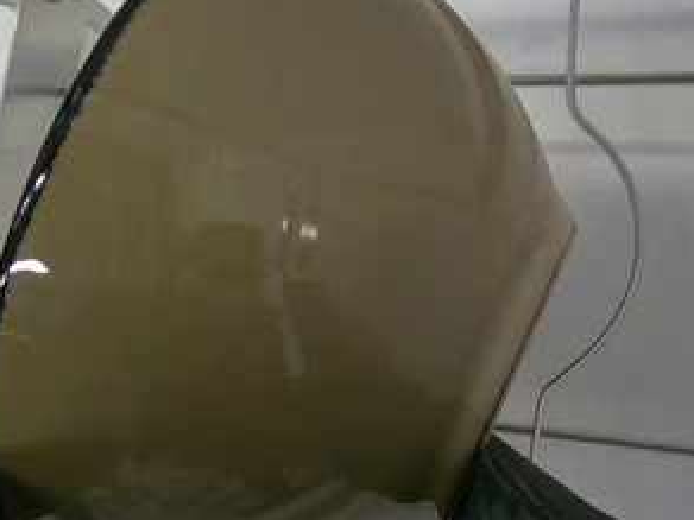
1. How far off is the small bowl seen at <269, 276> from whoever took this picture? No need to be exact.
Approximately 11 cm.
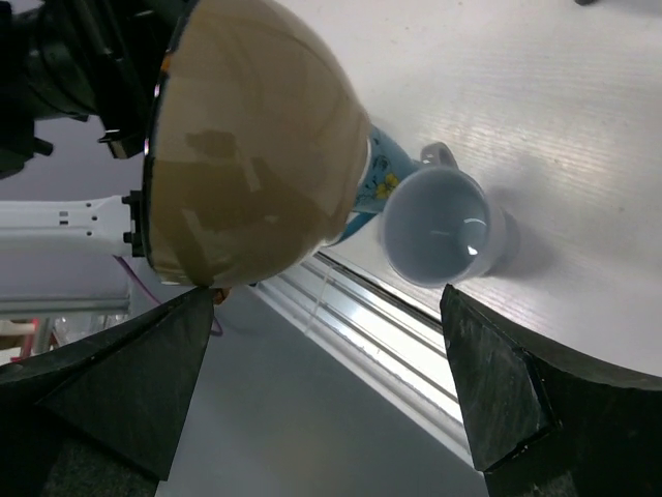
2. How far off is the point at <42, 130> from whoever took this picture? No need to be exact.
Approximately 64 cm.
